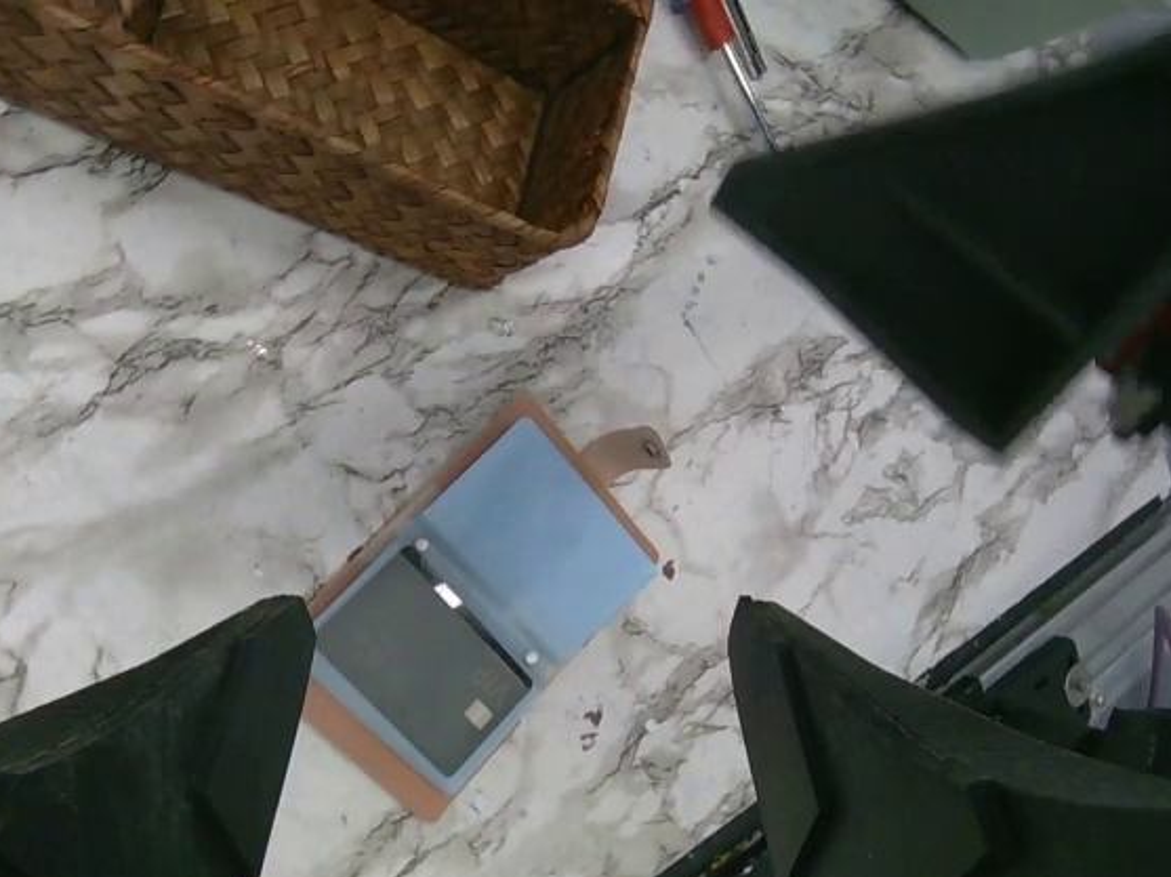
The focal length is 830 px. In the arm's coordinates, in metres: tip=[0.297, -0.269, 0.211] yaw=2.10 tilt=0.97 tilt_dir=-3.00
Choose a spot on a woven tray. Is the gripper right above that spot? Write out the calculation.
Woven tray: pixel (438, 131)
Where the gripper would land: (295, 561)
Gap right in the image ≈ 0.056 m
Gap up in the image ≈ 0.176 m
Image right, in the arm's axes = (cos(yaw), sin(yaw)) = (cos(2.10), sin(2.10)) = (-0.505, 0.863)
Image up, in the arm's axes = (-sin(yaw), cos(yaw)) = (-0.863, -0.505)
Move = gap right · image right + gap up · image up = 0.056 · (-0.505, 0.863) + 0.176 · (-0.863, -0.505) = (-0.180, -0.041) m
Goal = tip + move = (0.297, -0.269) + (-0.180, -0.041) = (0.117, -0.310) m
Distance to move = √((-0.180)² + (-0.041)²) = 0.185 m
Lined up (within 0.02 m)? 0.185 ≥ 0.02, so no
